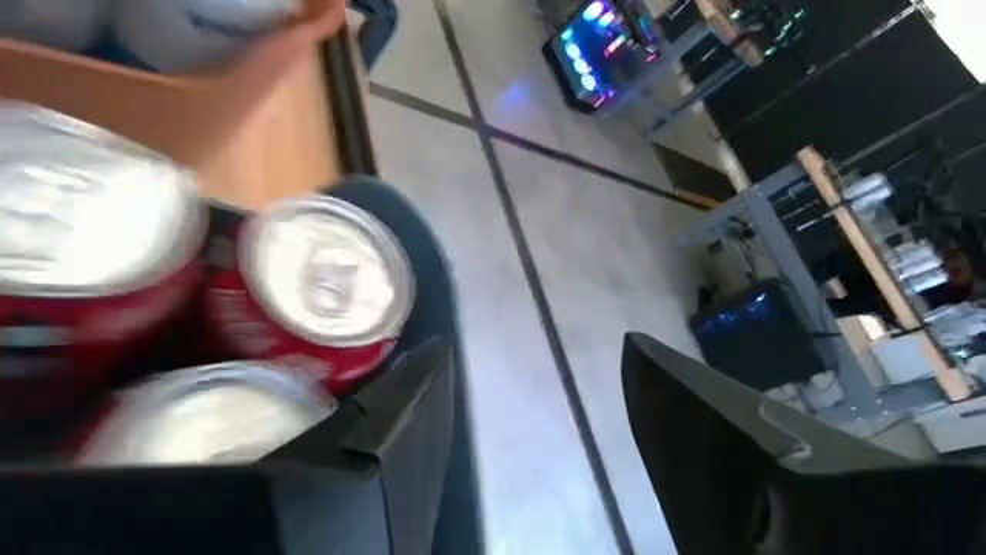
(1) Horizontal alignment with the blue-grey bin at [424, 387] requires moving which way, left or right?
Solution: Left, judging by the image.
